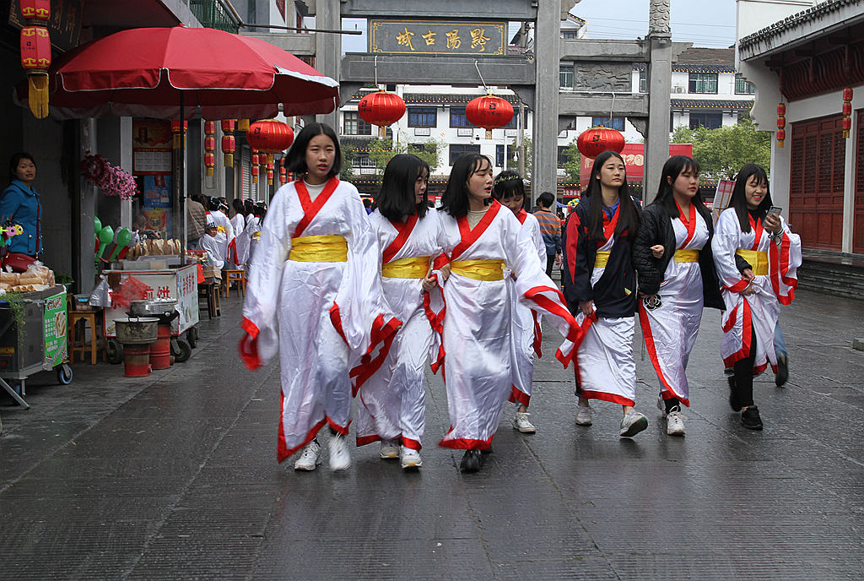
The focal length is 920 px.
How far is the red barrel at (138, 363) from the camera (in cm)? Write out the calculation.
Edge pixels: (137, 344), (137, 377)
Real span ~ 28.2 cm
Span in the image = 377 - 344 = 33 px
Depth = focal length * real span / span in the image = 920 * 28.2 / 33 = 786.2 cm
